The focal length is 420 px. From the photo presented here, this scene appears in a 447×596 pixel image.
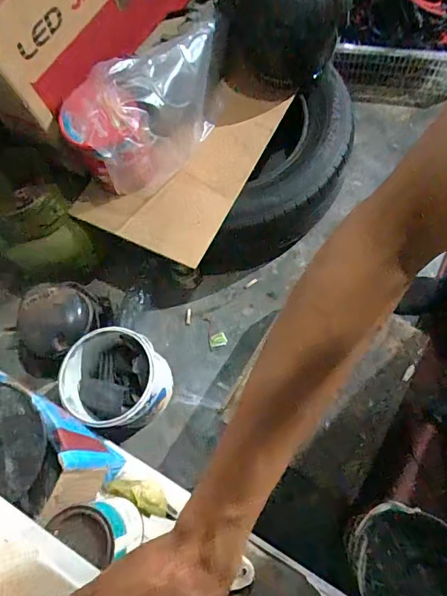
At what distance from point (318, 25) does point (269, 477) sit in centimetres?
114.7

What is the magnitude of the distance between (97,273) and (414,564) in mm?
852

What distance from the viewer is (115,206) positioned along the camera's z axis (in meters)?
0.888

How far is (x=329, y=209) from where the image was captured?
3.493 feet

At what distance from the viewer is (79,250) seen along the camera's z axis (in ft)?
3.170

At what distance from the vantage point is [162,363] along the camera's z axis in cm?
100.2

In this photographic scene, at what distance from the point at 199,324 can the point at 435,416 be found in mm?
581

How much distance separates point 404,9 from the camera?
45.11 inches

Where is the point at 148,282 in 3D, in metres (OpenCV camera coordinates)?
(-0.180, -0.041, 1.023)

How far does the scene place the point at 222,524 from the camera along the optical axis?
282mm

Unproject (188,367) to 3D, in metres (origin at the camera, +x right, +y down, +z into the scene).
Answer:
(-0.080, 0.159, 1.004)

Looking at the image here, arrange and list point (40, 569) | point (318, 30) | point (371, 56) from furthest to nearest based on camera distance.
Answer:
point (371, 56), point (318, 30), point (40, 569)

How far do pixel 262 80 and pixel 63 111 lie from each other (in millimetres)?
557

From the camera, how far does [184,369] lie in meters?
1.002

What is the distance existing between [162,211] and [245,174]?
21.0 centimetres

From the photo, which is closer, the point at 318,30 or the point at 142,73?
the point at 142,73

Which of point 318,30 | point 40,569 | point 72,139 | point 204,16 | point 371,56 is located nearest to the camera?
point 40,569

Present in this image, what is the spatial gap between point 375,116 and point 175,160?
67.5 cm

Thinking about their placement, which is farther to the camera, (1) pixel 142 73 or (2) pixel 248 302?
(2) pixel 248 302

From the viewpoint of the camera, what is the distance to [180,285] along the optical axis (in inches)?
41.06

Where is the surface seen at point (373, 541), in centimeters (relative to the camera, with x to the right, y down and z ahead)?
(24.8, 39.8, 70.6)

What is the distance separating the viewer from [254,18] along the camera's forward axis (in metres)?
0.971

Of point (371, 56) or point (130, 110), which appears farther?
point (371, 56)
